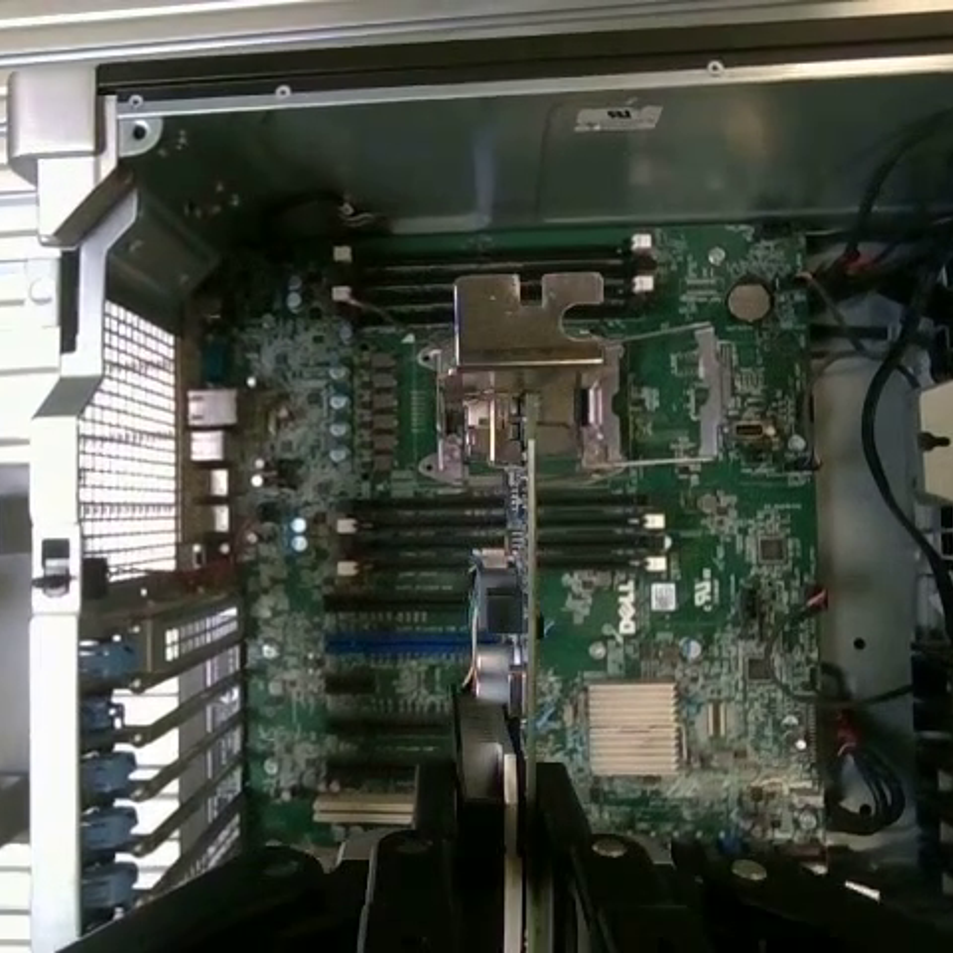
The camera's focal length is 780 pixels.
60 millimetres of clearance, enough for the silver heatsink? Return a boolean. True
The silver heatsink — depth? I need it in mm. 377 millimetres
